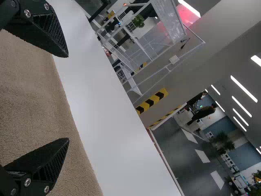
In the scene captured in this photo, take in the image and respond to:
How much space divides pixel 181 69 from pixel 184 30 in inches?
22.32

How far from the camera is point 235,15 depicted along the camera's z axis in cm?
212.3

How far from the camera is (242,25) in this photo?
2040 mm

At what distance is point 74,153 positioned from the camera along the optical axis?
9.68 inches

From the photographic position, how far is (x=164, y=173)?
501mm

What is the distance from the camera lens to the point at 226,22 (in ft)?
7.124

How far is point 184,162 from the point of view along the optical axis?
3938 millimetres

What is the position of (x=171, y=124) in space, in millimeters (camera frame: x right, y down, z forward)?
(1367, 932, 5562)

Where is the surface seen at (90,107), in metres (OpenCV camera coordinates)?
(-0.104, 0.027, 0.402)

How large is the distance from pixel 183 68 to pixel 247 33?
0.891m

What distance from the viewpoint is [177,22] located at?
5.915ft

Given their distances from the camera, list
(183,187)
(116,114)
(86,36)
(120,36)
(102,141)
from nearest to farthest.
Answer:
1. (102,141)
2. (116,114)
3. (86,36)
4. (183,187)
5. (120,36)

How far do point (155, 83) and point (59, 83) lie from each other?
2.143 metres

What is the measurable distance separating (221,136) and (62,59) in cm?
987.6

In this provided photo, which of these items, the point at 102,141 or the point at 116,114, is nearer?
the point at 102,141

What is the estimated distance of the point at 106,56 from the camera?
2.669 ft

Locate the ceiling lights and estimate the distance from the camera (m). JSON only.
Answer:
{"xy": [244, 88], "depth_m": 5.278}

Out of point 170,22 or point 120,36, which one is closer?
point 170,22
